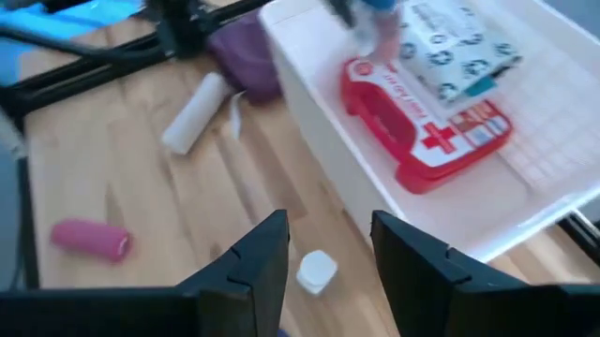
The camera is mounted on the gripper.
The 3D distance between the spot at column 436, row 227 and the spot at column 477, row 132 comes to 14.8 centimetres.
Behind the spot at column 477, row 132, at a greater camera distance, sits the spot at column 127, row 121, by 15.7 centimetres.
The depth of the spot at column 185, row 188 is 51.0 centimetres.
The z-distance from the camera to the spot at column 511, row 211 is 45.5 centimetres.
